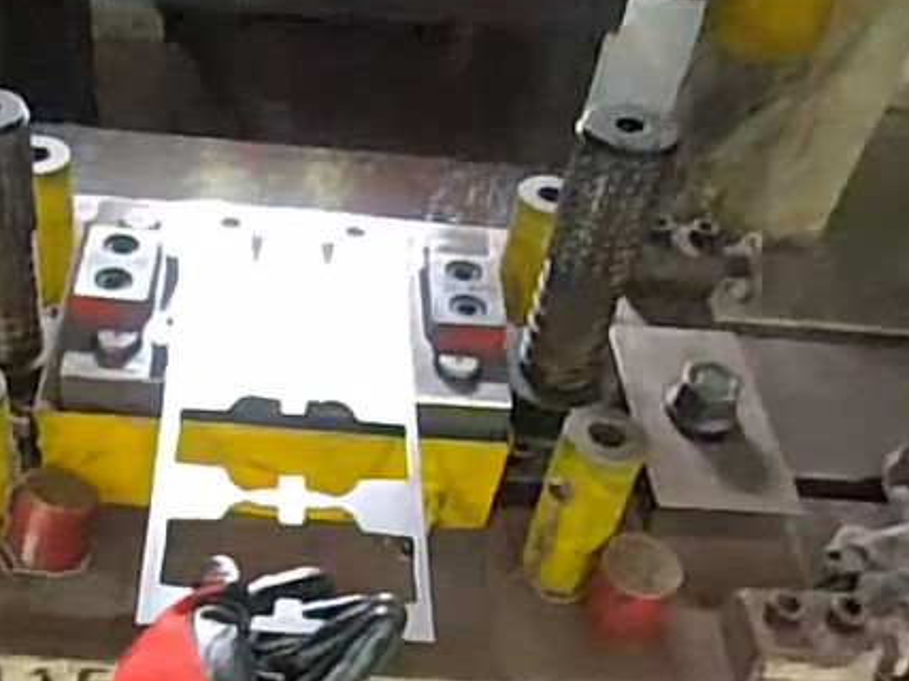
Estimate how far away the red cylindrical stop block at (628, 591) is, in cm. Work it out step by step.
Opposite edges: (656, 537), (607, 636)
Actual size ≈ 5.3 cm
Size in the image = √((656 - 607)² + (636 - 537)²) = 110 px
Focal length ≈ 1190 px
Distance from the camera = focal length × actual size / size in the image = 1190 × 5.3 / 110 = 57.3 cm
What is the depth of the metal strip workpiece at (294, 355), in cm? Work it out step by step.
Opposite edges: (407, 232), (407, 639)
Actual size ≈ 20.0 cm
Size in the image = 639 - 232 = 407 px
Distance from the camera = focal length × actual size / size in the image = 1190 × 20.0 / 407 = 58.5 cm
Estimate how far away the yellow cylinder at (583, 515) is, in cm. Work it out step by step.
Opposite edges: (615, 409), (545, 598)
Actual size ≈ 9.8 cm
Size in the image = √((615 - 545)² + (598 - 409)²) = 202 px
Distance from the camera = focal length × actual size / size in the image = 1190 × 9.8 / 202 = 57.7 cm
